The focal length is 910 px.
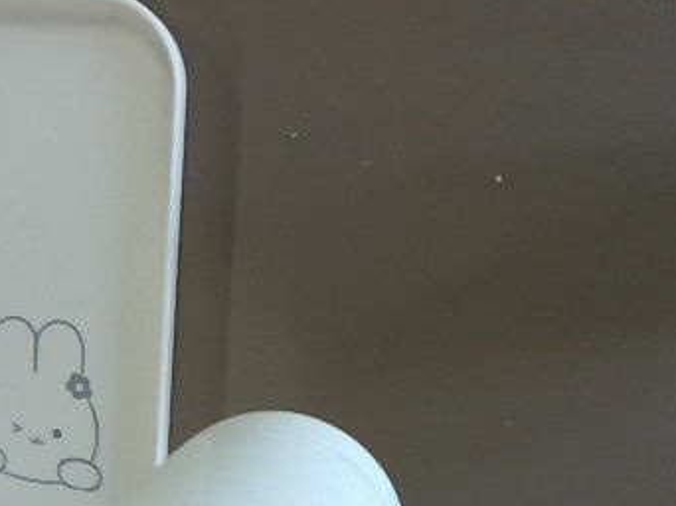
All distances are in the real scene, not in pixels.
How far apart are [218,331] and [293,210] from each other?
5.2 centimetres

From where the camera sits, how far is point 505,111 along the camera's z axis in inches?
11.74

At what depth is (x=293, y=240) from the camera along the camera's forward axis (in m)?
0.321

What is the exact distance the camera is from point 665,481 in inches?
11.64

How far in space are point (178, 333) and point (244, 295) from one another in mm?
29

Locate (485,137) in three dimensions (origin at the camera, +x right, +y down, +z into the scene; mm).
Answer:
(49, -38, 301)

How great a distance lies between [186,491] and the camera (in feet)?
0.512

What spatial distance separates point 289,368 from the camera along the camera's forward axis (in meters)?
0.325

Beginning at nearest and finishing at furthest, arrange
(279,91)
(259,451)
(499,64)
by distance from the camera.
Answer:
(259,451) < (499,64) < (279,91)

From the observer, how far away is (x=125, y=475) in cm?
34.3

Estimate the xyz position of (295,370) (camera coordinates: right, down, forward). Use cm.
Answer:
(-1.5, 4.1, 32.5)

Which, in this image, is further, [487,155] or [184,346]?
[184,346]

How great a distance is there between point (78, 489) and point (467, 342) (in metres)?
0.158

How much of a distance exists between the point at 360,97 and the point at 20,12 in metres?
0.135

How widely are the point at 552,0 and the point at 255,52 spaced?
10.2cm

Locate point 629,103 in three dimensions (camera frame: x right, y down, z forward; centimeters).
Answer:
(9.3, -4.8, 28.8)

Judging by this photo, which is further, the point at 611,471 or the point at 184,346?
the point at 184,346

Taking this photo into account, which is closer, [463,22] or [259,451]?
[259,451]

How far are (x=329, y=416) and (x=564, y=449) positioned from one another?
8.0 cm

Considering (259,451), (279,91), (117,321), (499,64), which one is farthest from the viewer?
(117,321)

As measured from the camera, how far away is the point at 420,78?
0.998 ft

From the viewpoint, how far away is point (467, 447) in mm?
311

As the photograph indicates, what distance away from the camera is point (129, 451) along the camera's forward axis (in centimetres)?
34.2
